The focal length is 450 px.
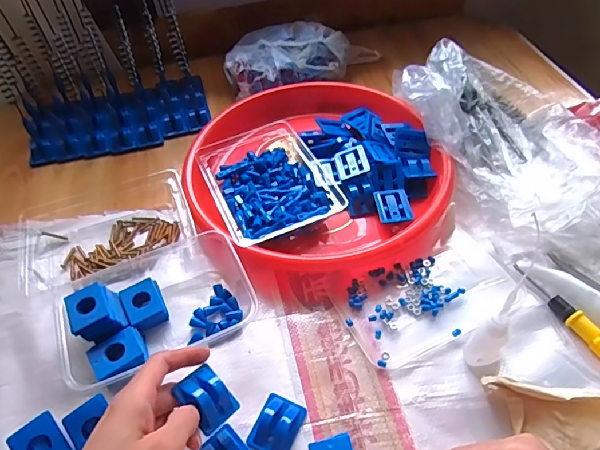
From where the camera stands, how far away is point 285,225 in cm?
46.3

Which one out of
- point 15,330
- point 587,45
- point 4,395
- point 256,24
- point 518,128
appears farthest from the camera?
point 587,45

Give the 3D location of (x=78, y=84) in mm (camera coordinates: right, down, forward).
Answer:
(-296, -188, 603)

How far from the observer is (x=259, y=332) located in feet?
1.384

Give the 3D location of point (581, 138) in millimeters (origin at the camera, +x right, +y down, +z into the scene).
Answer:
(302, -93, 485)

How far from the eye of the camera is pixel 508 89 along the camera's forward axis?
1.914 ft

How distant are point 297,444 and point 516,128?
44.1 centimetres

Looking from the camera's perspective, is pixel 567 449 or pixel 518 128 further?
pixel 518 128

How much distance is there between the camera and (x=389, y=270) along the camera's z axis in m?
0.447

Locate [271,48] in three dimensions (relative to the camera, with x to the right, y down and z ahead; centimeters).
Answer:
(-4.1, -25.4, 65.2)

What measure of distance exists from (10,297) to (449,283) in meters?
0.441

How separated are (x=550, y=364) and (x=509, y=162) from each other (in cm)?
23.1

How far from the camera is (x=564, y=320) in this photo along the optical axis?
0.407m

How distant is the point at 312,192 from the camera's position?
504 millimetres

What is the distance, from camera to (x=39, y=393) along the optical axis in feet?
1.295

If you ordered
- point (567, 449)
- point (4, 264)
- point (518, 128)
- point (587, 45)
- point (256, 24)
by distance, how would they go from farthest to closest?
point (587, 45) > point (256, 24) > point (518, 128) > point (4, 264) > point (567, 449)

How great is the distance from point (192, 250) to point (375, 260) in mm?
193

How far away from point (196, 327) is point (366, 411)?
0.557 ft

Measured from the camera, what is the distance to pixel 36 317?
0.442 m

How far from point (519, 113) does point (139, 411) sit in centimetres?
55.7

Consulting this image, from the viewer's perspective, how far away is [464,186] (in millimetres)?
500

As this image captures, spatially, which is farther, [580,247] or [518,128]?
[518,128]

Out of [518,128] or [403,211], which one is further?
[518,128]
